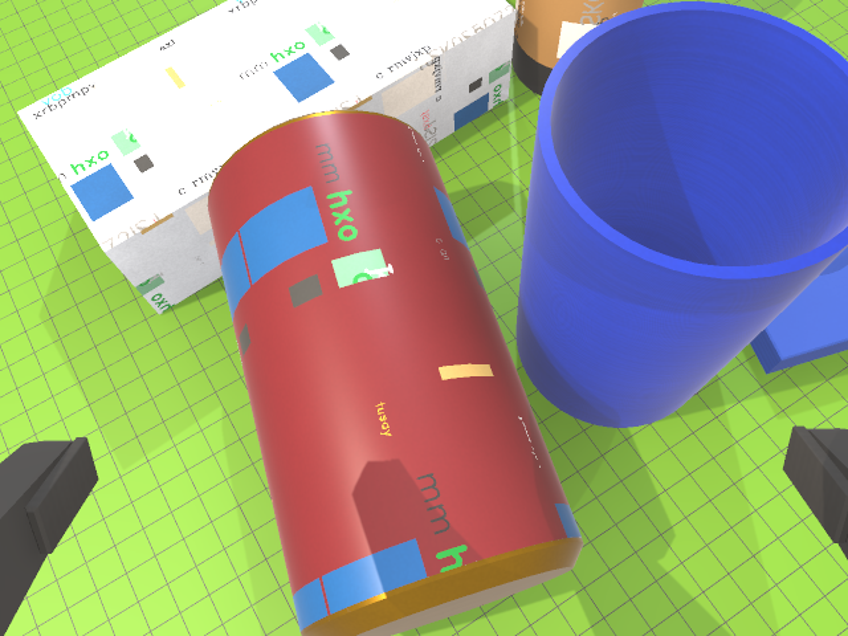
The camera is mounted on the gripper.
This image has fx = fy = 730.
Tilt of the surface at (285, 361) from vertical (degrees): 54
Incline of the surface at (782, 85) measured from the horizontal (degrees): 89
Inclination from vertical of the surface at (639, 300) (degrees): 1
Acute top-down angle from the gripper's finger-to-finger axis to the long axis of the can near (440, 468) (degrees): 73
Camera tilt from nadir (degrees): 25
